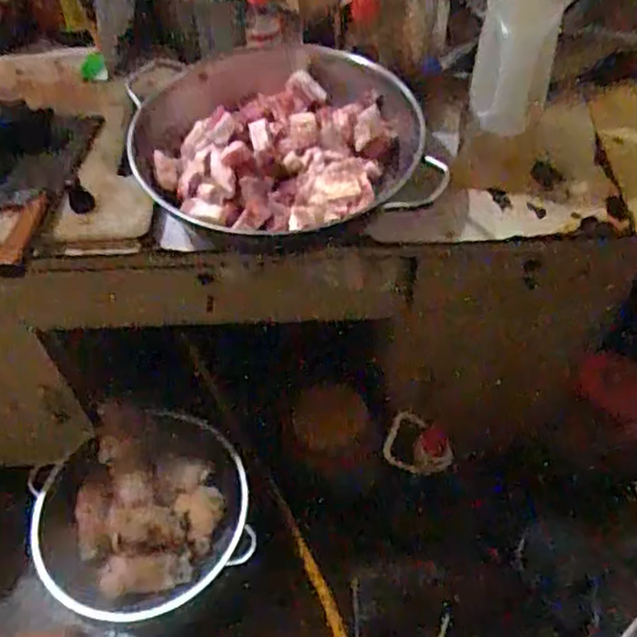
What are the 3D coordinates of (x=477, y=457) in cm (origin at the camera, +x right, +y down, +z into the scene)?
(23.9, 21.0, 101.9)

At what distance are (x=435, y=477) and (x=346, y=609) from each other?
10.19 inches

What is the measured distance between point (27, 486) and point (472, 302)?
0.72 metres

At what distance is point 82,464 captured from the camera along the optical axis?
1041mm

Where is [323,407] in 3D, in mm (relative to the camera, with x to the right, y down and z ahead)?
(9, 136, 1038)

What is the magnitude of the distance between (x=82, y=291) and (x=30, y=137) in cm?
19.6

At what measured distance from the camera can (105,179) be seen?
0.78 metres

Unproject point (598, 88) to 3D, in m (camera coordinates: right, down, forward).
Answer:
(0.326, -0.267, 0.785)

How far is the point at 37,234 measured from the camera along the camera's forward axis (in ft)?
2.62

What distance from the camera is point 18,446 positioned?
1041 mm

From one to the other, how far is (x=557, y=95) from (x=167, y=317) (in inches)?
21.72

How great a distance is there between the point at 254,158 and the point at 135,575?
2.071 feet

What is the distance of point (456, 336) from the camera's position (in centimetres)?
93.1

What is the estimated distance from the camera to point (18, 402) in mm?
1022

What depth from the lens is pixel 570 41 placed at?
722 mm

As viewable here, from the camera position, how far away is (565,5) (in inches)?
27.31

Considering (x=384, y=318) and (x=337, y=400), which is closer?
(x=384, y=318)

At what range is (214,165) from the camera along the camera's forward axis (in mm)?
754

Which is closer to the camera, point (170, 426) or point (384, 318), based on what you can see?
point (384, 318)

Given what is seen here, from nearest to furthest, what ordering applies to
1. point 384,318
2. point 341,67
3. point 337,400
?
point 341,67, point 384,318, point 337,400

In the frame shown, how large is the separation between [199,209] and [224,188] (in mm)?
38

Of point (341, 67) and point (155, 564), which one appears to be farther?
point (155, 564)

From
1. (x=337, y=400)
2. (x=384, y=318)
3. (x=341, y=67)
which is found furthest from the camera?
(x=337, y=400)
